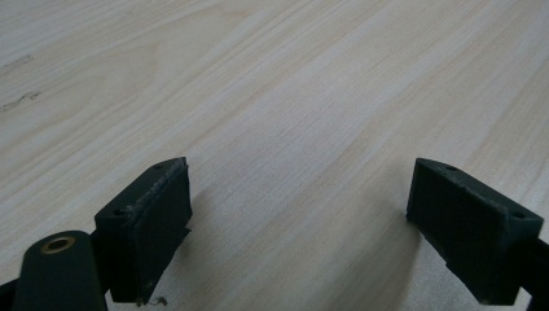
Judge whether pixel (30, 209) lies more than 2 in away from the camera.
yep
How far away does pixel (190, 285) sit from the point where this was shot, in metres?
Roughly 0.094 m.
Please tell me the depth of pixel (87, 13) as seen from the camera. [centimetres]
About 16.0 cm from the camera.
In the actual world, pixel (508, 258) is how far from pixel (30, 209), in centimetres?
Somewhere around 15.1 cm.
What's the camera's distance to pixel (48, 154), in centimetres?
Close to 11.7 cm.
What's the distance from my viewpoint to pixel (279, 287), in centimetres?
I'd say 9.4 cm.
